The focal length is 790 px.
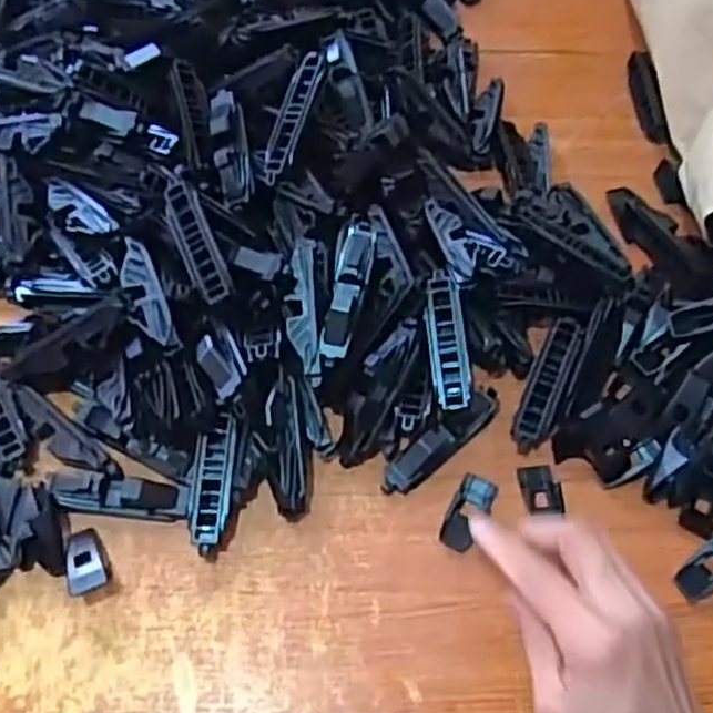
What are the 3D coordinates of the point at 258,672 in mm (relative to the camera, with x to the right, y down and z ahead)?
(-46, 149, 373)

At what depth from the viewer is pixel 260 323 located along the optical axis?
17.32 inches

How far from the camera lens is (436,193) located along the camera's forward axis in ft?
1.605

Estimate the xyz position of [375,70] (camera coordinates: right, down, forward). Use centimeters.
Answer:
(1.3, -19.0, 53.4)

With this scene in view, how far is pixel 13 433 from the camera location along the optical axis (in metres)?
0.417

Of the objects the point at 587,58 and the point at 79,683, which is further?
the point at 587,58

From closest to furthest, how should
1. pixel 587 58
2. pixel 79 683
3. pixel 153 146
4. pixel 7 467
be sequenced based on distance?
pixel 79 683
pixel 7 467
pixel 153 146
pixel 587 58

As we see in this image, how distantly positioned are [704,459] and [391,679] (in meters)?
0.200

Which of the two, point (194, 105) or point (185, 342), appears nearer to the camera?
point (185, 342)

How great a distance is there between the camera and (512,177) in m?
0.504

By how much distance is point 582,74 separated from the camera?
59.2cm

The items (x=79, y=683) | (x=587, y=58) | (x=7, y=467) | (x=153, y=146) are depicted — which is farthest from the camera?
(x=587, y=58)

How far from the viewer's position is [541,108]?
0.571 metres

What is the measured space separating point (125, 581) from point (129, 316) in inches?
5.36

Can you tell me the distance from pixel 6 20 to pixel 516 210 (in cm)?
37.0

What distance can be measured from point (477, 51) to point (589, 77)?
8.5cm

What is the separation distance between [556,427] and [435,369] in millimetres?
73

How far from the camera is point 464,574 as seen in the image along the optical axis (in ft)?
1.306

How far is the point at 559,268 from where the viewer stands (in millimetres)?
475

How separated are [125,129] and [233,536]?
0.787 feet

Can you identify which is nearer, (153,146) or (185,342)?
(185,342)

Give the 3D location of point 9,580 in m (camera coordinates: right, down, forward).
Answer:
(-0.173, 0.112, 0.396)

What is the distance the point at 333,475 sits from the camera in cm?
42.6
